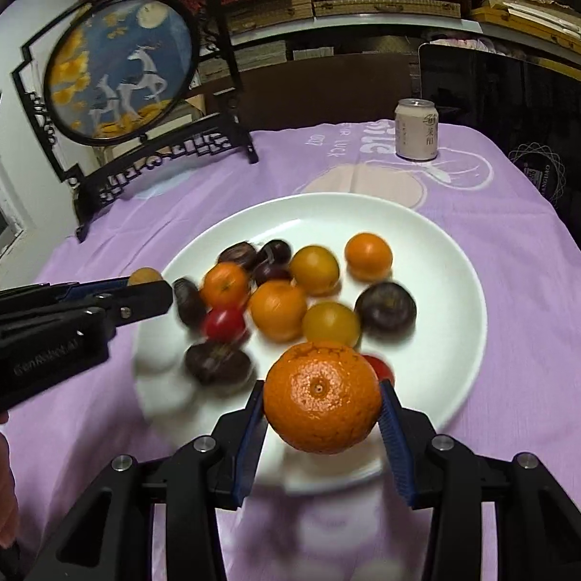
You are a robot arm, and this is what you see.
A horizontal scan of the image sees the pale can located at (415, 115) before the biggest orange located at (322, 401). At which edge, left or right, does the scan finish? left
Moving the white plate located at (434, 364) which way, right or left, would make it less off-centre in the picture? left
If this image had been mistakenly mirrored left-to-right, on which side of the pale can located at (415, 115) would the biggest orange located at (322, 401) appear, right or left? right
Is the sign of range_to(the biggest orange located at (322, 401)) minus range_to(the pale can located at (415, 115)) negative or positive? negative
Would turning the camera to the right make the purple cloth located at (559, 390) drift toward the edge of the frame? no
